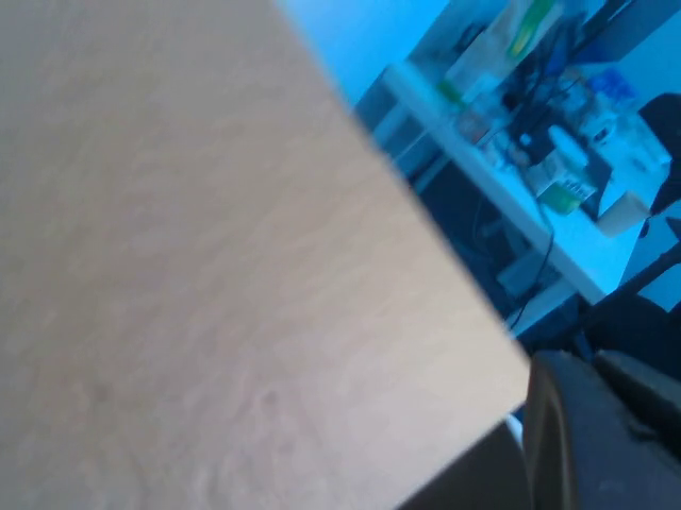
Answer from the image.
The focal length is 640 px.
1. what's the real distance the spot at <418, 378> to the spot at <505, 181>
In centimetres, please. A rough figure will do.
About 124 centimetres, straight-line.
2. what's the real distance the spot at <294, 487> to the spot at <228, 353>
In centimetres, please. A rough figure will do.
About 6 centimetres, straight-line.
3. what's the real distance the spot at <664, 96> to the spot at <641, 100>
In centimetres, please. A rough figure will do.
About 10 centimetres, straight-line.
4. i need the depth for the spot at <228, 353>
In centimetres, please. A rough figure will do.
26 centimetres, roughly.
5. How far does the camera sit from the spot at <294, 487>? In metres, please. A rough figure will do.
0.25 metres.
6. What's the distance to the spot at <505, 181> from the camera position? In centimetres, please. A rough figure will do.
Around 149 centimetres.
